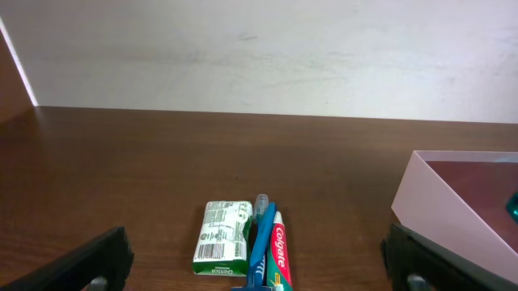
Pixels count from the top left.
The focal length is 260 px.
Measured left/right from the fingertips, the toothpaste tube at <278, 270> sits 2cm right.
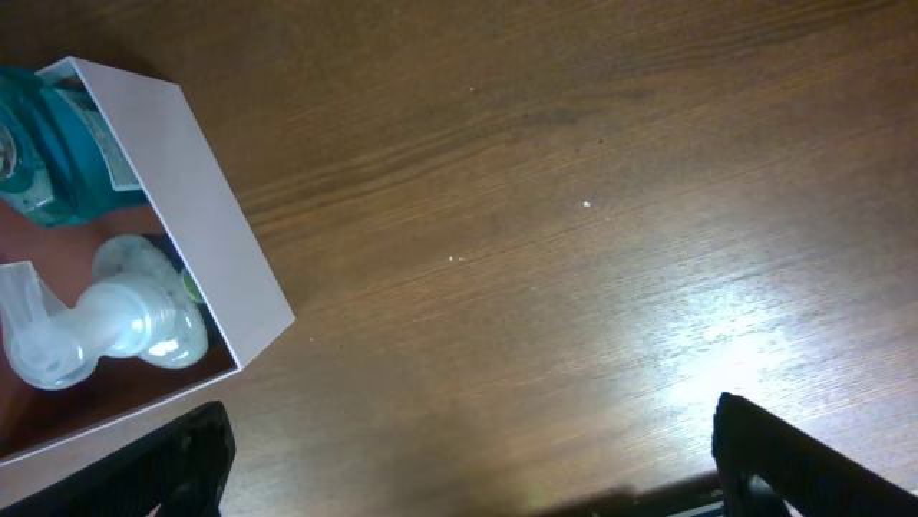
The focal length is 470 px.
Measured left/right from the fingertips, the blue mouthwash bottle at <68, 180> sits 19cm left.
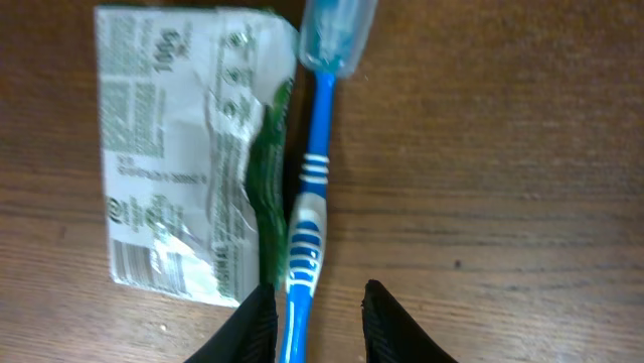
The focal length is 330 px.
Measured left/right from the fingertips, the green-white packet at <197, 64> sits 3cm left.
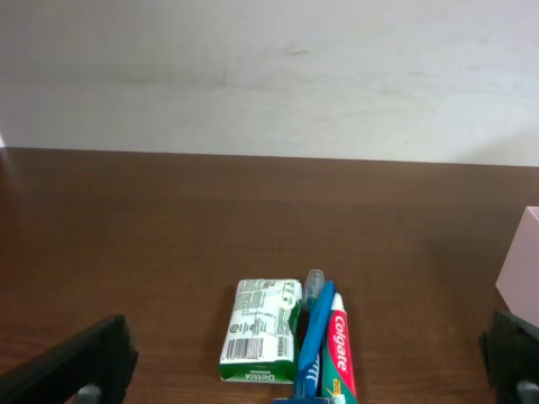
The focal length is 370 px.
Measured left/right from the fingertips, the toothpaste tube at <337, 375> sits 2cm right.
